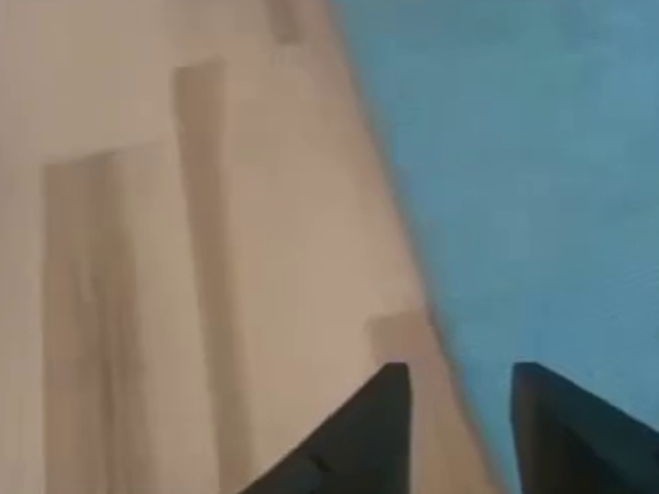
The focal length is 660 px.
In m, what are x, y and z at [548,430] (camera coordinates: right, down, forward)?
(0.029, 0.024, 0.082)

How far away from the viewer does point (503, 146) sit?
191mm

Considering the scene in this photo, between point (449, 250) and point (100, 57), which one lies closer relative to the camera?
point (449, 250)

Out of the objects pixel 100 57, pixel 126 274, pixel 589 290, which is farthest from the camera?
pixel 100 57

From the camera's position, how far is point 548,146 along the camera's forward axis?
18.9 centimetres

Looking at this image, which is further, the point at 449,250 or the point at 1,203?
the point at 1,203

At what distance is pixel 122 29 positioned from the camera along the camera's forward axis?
240 mm

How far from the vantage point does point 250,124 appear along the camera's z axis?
211mm

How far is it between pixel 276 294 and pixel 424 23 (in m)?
0.105

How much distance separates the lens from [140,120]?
21.9 cm

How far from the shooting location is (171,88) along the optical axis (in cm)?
22.4

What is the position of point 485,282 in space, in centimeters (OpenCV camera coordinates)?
(4.2, 1.0, 17.3)

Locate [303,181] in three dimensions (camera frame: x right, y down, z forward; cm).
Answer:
(-0.7, -2.0, 19.9)

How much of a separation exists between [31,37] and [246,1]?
0.077m

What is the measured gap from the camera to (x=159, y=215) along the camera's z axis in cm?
20.1

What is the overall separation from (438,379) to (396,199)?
0.180ft

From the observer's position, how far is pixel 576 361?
159 mm

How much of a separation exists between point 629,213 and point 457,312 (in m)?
0.057

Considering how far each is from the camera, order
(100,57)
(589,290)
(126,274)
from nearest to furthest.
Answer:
(589,290) < (126,274) < (100,57)

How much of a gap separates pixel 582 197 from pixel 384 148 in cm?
6.0

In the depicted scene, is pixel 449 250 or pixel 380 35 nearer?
pixel 449 250

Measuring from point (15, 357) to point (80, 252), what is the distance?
3.4 cm

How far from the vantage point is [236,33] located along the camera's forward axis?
231mm
